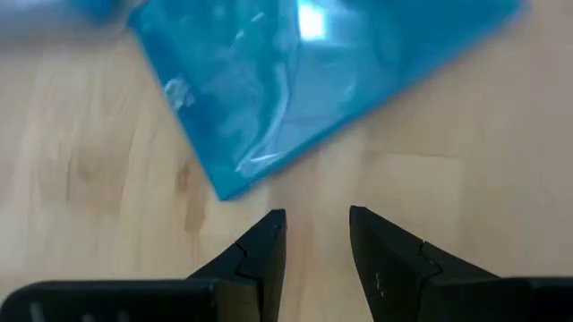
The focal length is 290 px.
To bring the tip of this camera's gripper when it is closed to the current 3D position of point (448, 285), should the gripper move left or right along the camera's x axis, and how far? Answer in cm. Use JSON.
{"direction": "right", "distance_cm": 1.8}

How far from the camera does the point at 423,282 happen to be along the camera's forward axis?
0.058 m

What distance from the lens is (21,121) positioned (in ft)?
0.711

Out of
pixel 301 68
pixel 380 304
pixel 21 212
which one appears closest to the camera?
pixel 380 304

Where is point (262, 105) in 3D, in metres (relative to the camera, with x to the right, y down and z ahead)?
(-0.015, -0.033, 0.166)

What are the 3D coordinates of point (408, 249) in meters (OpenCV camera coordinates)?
(0.029, 0.021, 0.070)

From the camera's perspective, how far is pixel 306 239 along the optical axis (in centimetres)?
15.5

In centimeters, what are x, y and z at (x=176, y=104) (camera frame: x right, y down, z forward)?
(-6.9, -3.7, 17.8)

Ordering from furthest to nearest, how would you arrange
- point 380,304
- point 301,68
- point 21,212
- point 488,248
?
point 21,212 > point 301,68 > point 488,248 > point 380,304

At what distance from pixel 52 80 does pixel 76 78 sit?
23 mm

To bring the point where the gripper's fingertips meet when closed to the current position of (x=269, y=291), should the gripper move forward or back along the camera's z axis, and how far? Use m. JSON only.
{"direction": "back", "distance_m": 0.039}

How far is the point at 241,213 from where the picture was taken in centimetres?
16.5

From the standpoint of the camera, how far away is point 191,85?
0.578 feet

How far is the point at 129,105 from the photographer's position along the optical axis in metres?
0.194

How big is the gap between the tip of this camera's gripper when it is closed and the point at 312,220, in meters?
0.047

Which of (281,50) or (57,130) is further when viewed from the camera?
(57,130)

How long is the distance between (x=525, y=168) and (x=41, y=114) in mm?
307

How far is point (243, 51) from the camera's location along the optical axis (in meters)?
0.172

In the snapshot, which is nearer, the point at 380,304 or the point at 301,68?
the point at 380,304

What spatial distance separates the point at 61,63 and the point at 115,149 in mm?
86

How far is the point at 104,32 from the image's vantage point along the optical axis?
0.205 meters

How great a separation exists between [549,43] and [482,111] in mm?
45

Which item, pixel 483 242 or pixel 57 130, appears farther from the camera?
pixel 57 130

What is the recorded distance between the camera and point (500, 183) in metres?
0.137

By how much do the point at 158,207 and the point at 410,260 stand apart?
0.157m

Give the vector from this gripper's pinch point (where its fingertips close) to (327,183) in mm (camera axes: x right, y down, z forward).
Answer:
(10, -8, 46)

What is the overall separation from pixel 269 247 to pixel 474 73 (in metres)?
0.140
